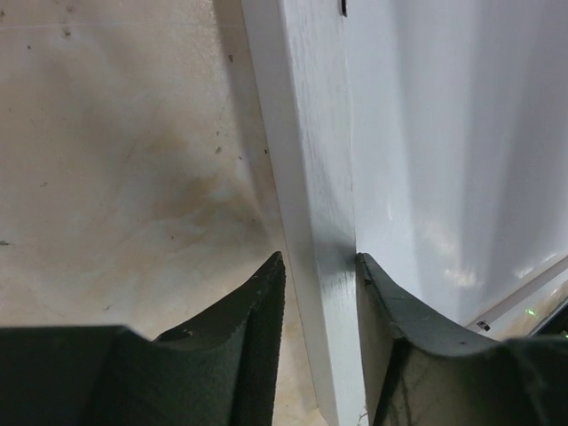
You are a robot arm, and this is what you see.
- depth order the point at [42, 111] vs the point at [246, 151] - farther: The point at [246, 151].
- the point at [370, 386] camera distance: 11 cm.
- farther from lens, the point at [496, 169] or the point at [167, 266]: The point at [496, 169].
- the point at [10, 176] depth value: 11 cm.
- camera range to the point at [341, 47]: 11 cm.
